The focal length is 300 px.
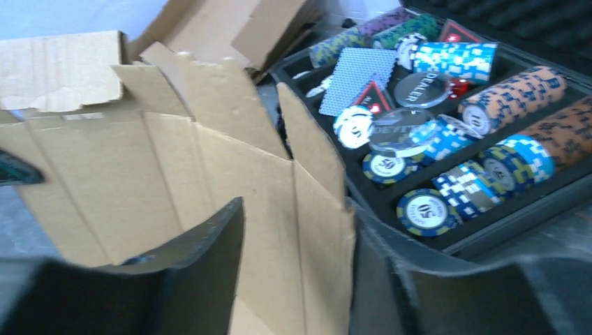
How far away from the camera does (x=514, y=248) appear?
23.1 centimetres

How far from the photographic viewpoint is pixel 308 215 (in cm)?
14.3

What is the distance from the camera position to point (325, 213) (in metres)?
0.130

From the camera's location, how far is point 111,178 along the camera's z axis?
0.815ft

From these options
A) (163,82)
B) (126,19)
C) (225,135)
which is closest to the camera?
(225,135)

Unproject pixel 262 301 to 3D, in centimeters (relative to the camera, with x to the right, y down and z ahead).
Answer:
(-2.3, 9.6, 21.7)

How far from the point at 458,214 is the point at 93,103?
26.9cm

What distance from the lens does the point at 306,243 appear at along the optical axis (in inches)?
6.04

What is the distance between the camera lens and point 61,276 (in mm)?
39

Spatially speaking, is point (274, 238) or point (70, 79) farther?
point (70, 79)

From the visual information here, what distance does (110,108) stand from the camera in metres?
0.220

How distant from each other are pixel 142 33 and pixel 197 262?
2.541ft

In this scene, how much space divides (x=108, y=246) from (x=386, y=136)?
277 mm

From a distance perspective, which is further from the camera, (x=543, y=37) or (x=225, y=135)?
(x=543, y=37)

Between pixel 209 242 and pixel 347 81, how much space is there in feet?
0.922

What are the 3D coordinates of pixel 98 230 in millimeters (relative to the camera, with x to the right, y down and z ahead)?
(-181, 57, 276)

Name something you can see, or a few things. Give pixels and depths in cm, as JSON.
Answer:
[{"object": "open black case", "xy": [489, 230], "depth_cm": 19.4}]

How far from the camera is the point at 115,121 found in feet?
0.736
